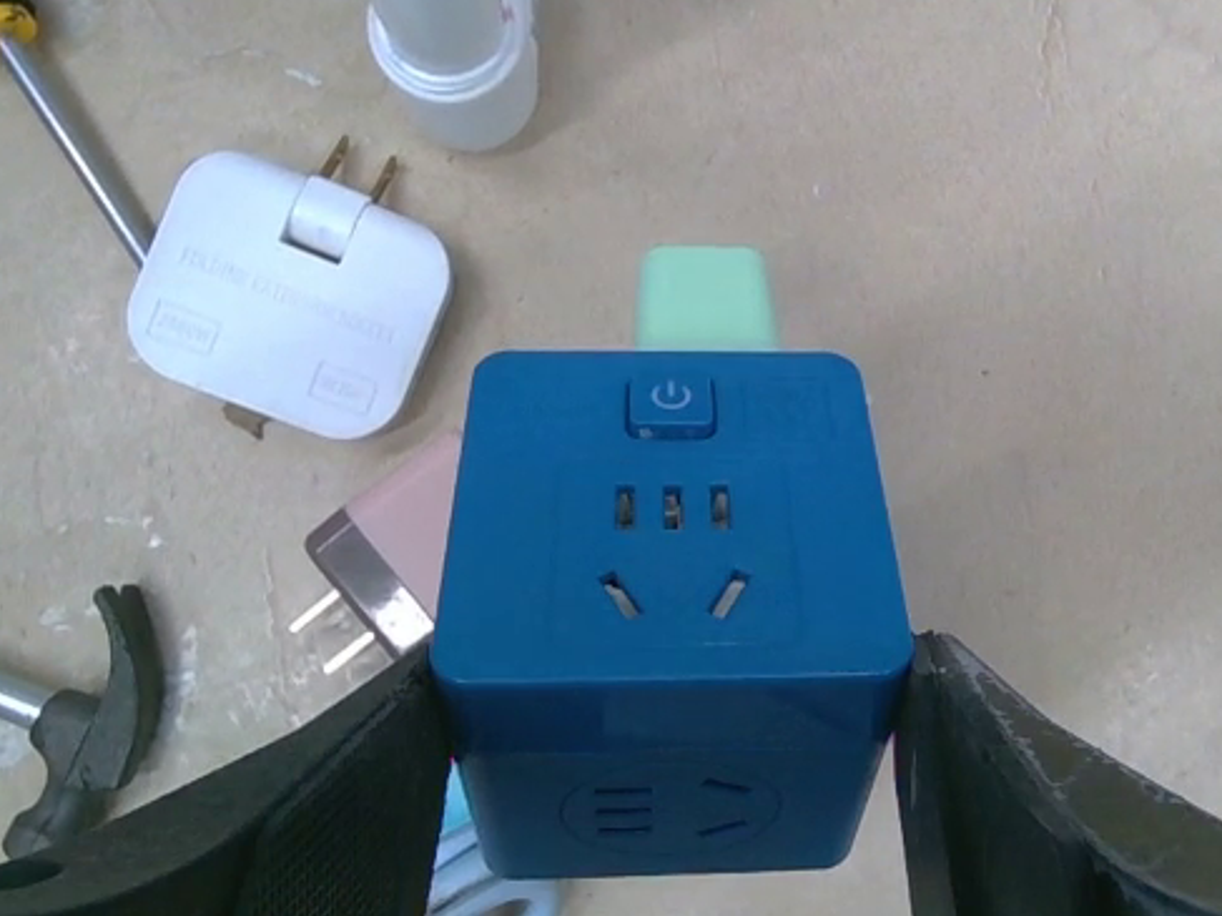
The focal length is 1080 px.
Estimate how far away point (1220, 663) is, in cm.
29.5
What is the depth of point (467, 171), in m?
0.276
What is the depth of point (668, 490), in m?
0.146
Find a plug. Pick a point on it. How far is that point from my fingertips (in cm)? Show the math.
Where the fingertips would meet: at (693, 651), depth ~ 14.8 cm
Plug: at (671, 638), depth ~ 13.0 cm
Forward = object depth - fingertip depth = 13.0 - 14.8 = -1.8 cm
Right of the fingertips ~ -0.2 cm
Down from the fingertips ~ -0.4 cm
Total distance = sqrt(forward**2 + right**2 + down**2) = sqrt((-1.8)**2 + (-0.2)**2 + (-0.4)**2) = 1.9 cm
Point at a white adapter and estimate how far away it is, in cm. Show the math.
Location: (294, 282)
Opposite edges: (154, 239), (426, 348)
Size in pixels = sqrt((426 - 154)**2 + (348 - 239)**2) = 293 px
True size ~ 6.5 cm
Distance from the camera = focal length * true size / size in pixels = 1080 * 6.5 / 293 = 24.0 cm
